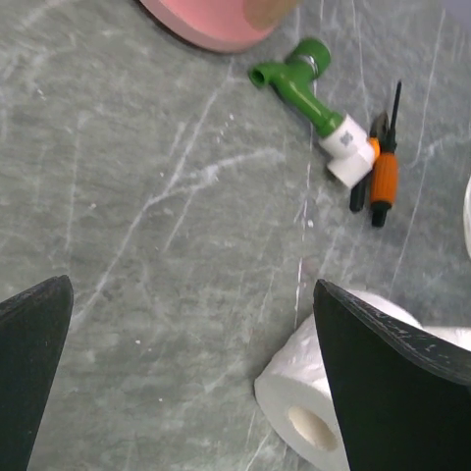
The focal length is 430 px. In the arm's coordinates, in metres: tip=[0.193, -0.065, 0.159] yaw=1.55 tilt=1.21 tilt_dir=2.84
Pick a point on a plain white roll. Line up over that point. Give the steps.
Plain white roll: pixel (291, 383)
Spot straight below the gripper: (59, 307)
Gap right in the image ≈ 0.145 m
Gap up in the image ≈ -0.048 m
Image right, in the arm's axes = (cos(yaw), sin(yaw)) = (cos(1.55), sin(1.55)) = (0.021, 1.000)
Image up, in the arm's axes = (-sin(yaw), cos(yaw)) = (-1.000, 0.021)
Move = gap right × image right + gap up × image up = 0.145 × (0.021, 1.000) + (-0.048) × (-1.000, 0.021) = (0.051, 0.144) m
Target = tip + move = (0.193, -0.065) + (0.051, 0.144) = (0.244, 0.079) m
Distance to move = √(0.051² + 0.144²) = 0.153 m
Lined up before moving (within 0.02 m)? 0.153 ≥ 0.02, so no
